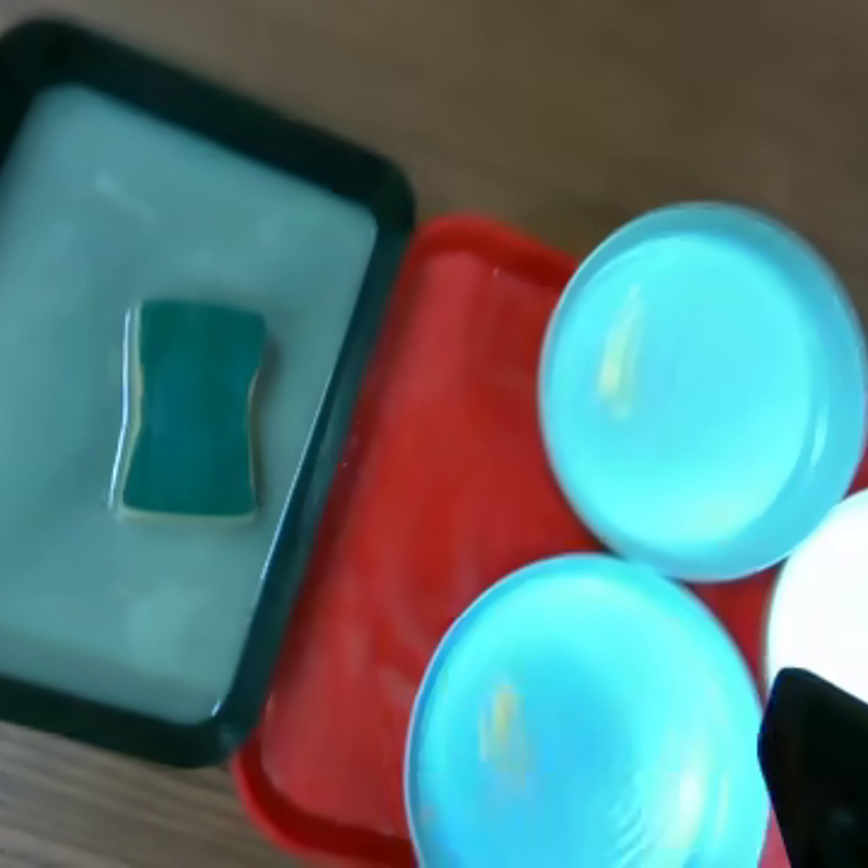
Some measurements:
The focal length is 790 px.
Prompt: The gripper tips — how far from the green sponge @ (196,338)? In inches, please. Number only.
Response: 10.0

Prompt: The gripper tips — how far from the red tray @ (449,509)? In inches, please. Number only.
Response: 11.2

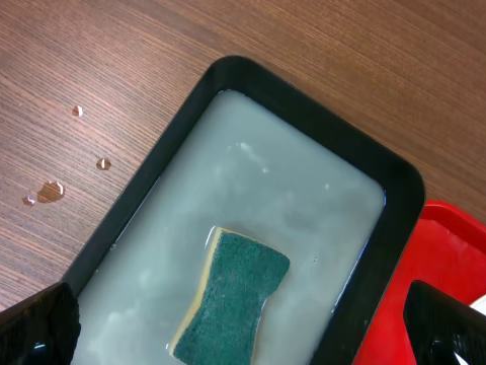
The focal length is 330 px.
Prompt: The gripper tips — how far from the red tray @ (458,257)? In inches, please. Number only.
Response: 10.5

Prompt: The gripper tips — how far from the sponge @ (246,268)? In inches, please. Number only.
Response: 5.2

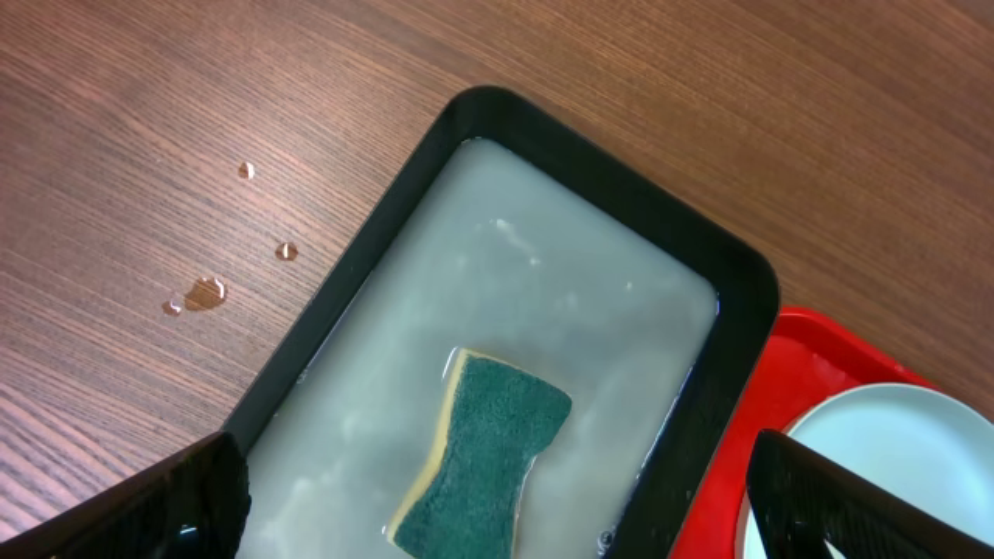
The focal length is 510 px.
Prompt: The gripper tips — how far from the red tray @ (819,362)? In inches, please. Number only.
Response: 10.4

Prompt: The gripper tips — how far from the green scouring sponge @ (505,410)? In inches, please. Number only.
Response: 5.2

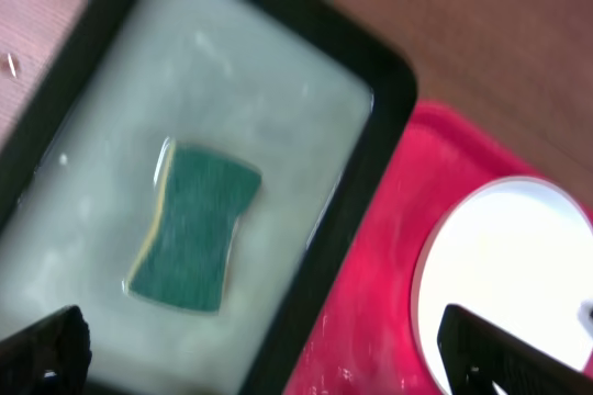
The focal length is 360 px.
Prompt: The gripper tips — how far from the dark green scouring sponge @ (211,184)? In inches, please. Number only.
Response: 4.7

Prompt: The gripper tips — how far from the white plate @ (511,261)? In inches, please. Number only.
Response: 11.4

